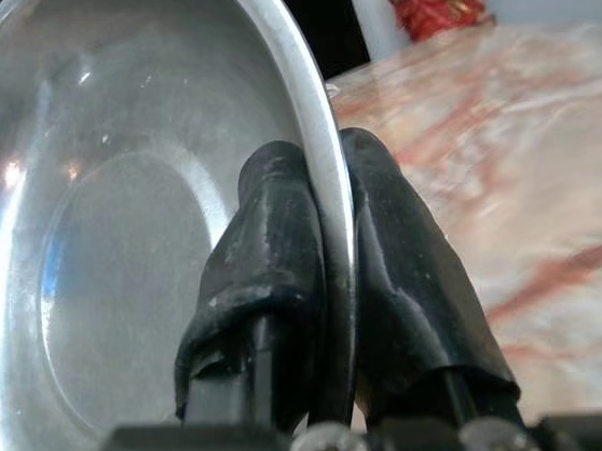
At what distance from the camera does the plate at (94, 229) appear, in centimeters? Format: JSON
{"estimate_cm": 15.1}
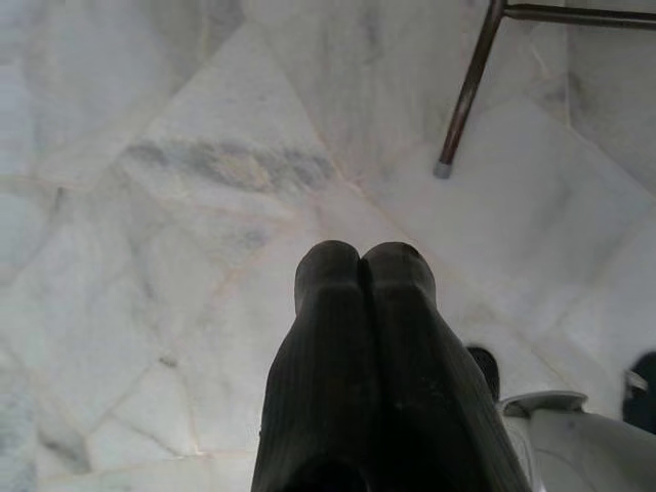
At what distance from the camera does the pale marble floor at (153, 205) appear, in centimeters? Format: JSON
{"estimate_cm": 72.2}
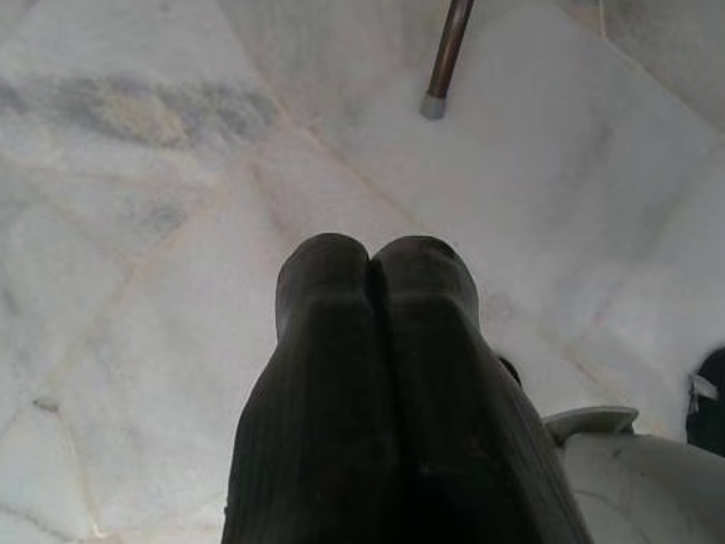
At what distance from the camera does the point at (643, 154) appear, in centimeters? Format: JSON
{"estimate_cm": 64.2}
